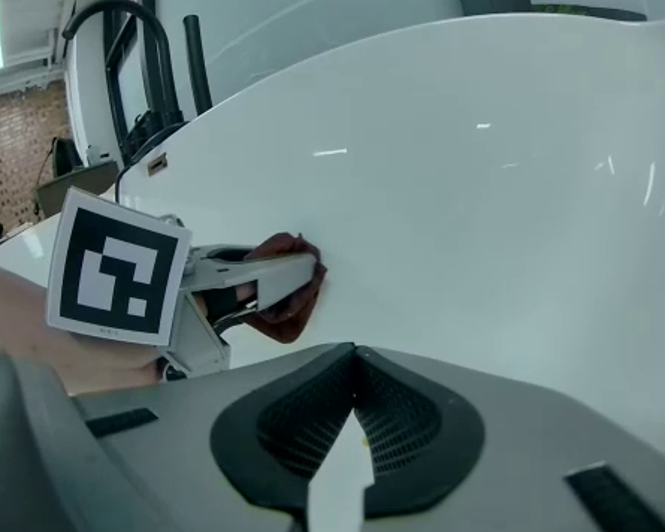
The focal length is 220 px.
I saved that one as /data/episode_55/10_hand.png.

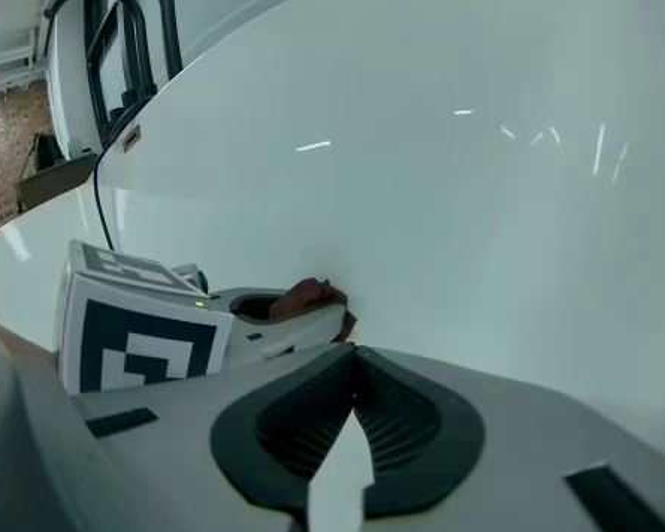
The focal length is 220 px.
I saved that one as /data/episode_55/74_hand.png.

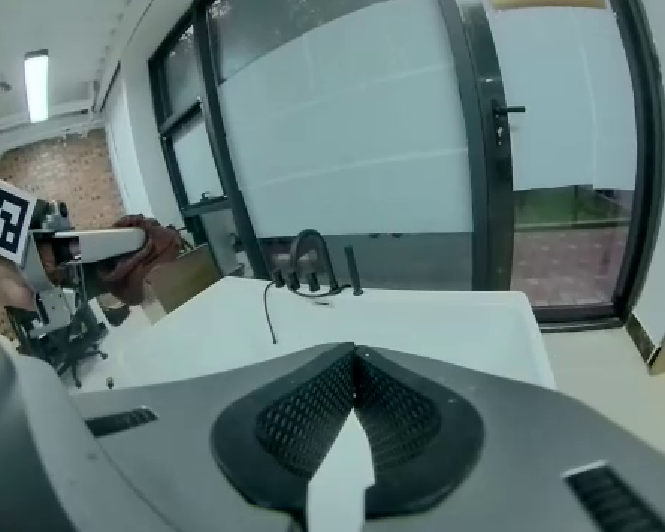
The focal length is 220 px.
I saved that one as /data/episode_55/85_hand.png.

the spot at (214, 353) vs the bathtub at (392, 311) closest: bathtub at (392, 311)
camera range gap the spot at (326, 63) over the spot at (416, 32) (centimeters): 25.5
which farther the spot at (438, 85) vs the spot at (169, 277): spot at (169, 277)
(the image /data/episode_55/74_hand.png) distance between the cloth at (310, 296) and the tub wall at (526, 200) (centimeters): 19.0
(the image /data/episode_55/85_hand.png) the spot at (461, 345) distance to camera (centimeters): 68.0
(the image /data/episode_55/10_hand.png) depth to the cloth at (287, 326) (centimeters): 22.1
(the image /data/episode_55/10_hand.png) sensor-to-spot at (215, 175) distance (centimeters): 28.5
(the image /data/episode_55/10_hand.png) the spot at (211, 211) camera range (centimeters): 31.1
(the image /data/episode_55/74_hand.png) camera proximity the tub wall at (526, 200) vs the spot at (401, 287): tub wall at (526, 200)
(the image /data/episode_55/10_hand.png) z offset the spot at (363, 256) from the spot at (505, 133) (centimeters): 9.4
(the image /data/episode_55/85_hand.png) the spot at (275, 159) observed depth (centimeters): 133.6
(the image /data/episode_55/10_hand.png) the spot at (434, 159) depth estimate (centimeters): 15.3
